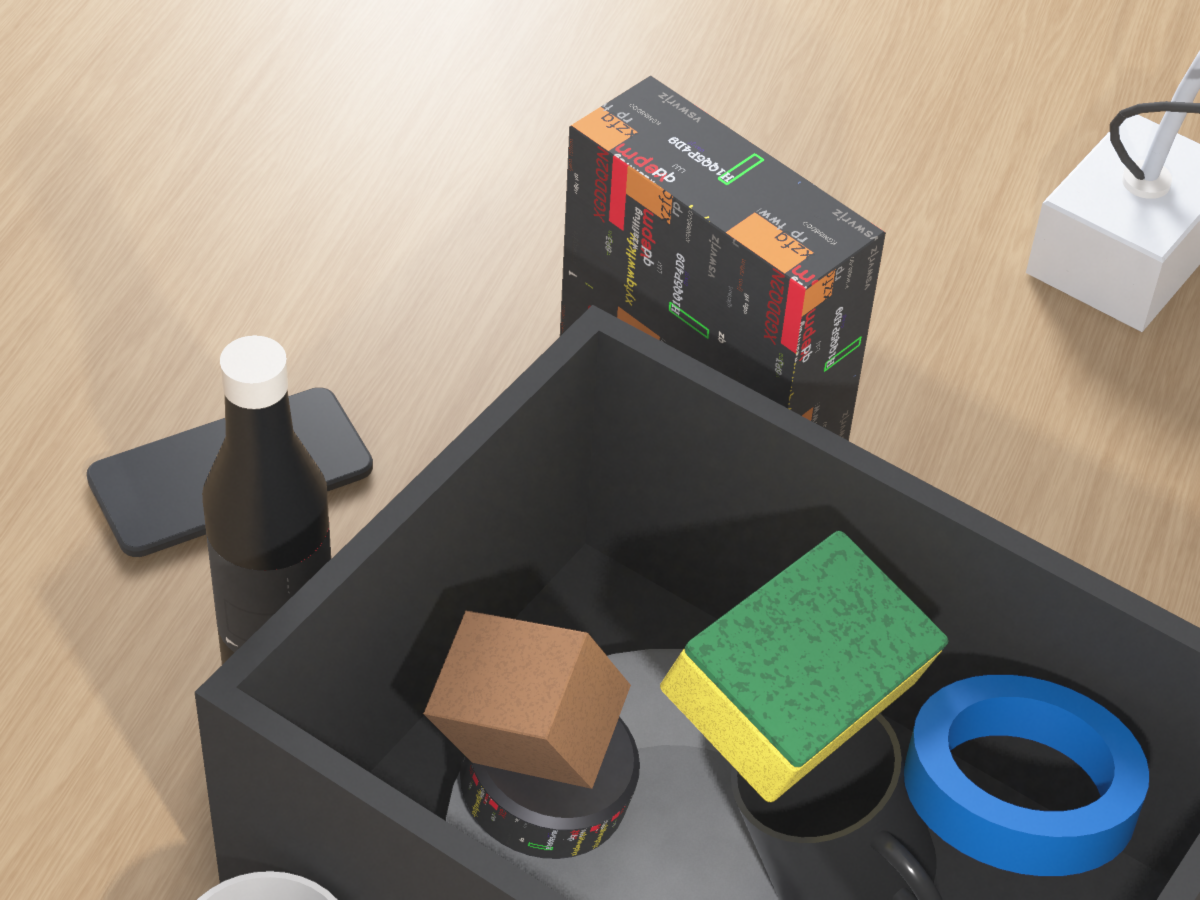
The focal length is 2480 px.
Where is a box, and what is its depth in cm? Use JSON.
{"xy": [718, 252], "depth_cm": 125.8}
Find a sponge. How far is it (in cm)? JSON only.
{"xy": [802, 664], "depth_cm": 110.4}
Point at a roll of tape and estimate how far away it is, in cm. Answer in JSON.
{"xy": [1005, 823], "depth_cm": 107.7}
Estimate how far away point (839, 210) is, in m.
1.26
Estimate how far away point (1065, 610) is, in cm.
115.3
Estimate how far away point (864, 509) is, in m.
1.20
